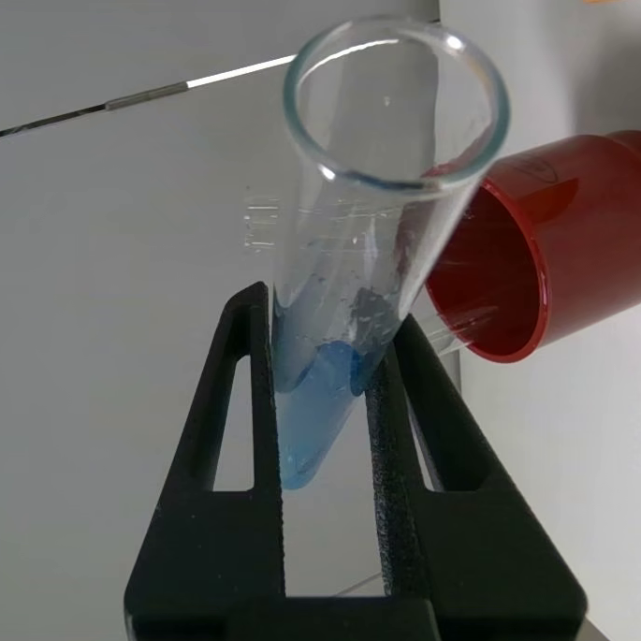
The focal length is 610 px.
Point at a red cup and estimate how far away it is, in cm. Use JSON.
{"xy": [582, 229], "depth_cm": 21.8}
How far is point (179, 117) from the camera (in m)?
0.329
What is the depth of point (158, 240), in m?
0.351
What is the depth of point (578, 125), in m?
0.287
